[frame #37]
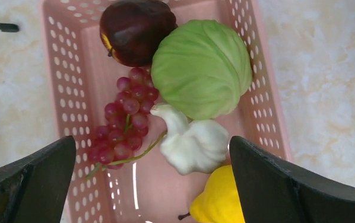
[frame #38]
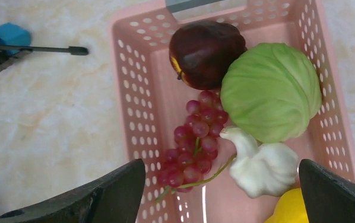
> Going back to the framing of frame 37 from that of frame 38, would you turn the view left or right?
right
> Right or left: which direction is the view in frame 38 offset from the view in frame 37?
left
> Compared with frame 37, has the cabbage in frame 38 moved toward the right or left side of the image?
right
